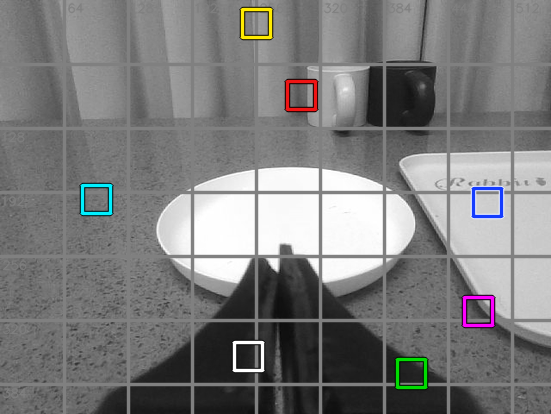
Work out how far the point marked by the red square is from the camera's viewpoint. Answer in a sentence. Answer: The camera is 0.682 metres from the point marked by the red square.
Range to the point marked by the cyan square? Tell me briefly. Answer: Approximately 0.399 metres.
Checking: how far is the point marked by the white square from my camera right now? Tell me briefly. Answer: Around 0.067 metres.
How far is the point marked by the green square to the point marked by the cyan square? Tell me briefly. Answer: Looks like 0.386 metres.
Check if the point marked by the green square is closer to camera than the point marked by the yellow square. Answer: yes
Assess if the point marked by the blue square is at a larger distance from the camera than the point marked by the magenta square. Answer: yes
